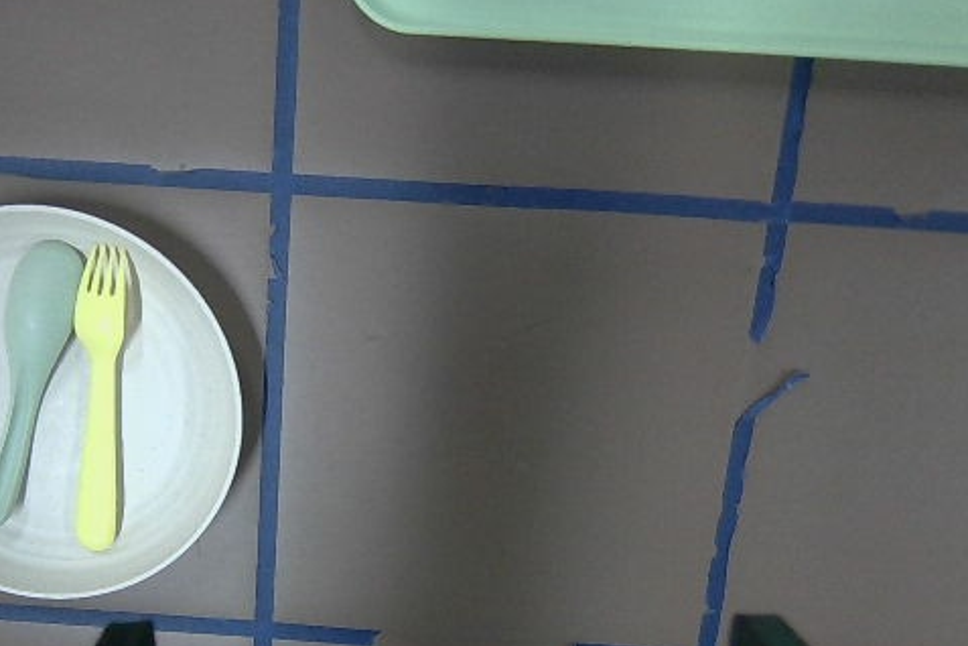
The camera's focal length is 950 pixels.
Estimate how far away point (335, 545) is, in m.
0.502
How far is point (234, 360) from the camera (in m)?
0.481
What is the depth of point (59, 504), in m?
0.501
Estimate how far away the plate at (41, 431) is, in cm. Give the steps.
Physical size ≈ 20.5 cm
Edges: (41, 206), (41, 596)
Size in the image = 596 − 206 = 390 px
Distance = focal length × physical size / size in the image = 950 × 20.5 / 390 = 49.9 cm
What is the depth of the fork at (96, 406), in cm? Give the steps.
Physical size ≈ 15.6 cm
Edges: (91, 549), (103, 245)
Size in the image = √((103 − 91)² + (549 − 245)²) = 304 px
Distance = focal length × physical size / size in the image = 950 × 15.6 / 304 = 48.8 cm
